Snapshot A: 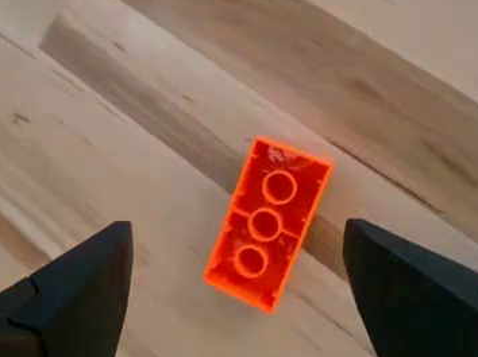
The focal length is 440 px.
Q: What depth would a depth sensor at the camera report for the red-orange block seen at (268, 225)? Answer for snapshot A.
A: approx. 17.4 cm
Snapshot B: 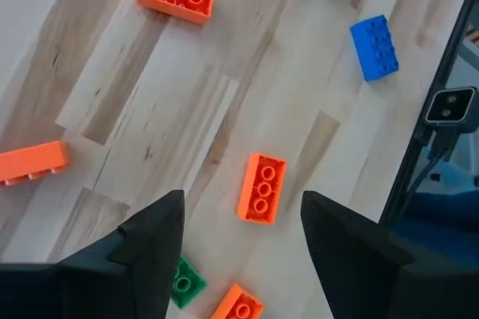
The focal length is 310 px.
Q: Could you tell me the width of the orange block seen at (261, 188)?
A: approx. 3.9 cm
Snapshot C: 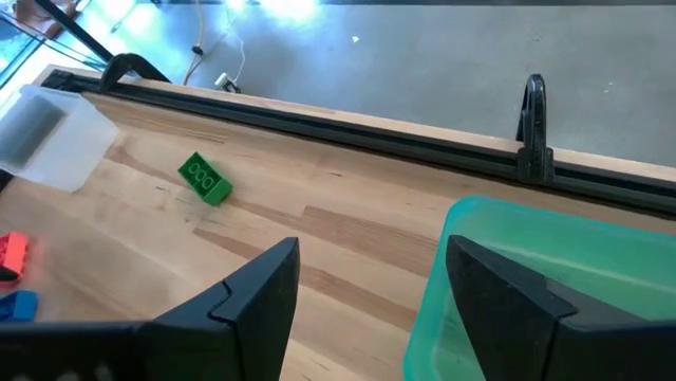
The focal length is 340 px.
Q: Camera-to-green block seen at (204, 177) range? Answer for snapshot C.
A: approx. 37.9 cm
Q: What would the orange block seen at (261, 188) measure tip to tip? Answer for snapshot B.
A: approx. 6.6 cm
